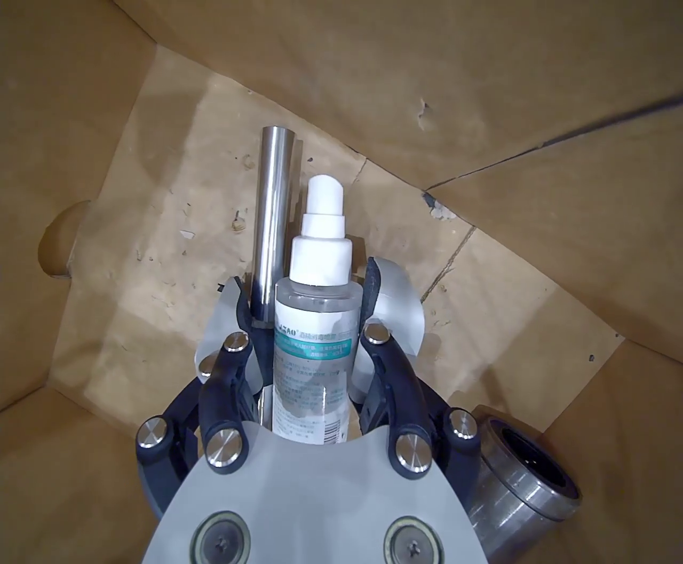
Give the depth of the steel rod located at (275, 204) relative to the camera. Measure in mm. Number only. 106
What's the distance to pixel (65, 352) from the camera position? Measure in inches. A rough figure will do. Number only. 6
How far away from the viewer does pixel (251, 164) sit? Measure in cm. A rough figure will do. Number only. 12
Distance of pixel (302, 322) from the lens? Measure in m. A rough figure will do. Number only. 0.10
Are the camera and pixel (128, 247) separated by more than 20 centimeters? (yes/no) no
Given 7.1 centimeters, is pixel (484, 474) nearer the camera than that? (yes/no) no
